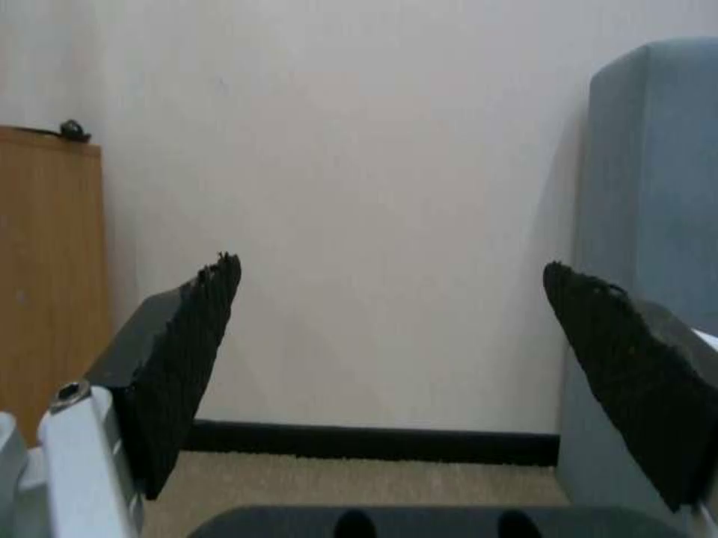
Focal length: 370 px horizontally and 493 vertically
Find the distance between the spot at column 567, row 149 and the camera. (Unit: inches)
26.6 inches

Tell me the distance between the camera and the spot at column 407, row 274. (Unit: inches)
27.6 inches

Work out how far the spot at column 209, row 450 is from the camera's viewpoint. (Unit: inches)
28.6 inches

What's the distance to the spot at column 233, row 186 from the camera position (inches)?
26.9 inches

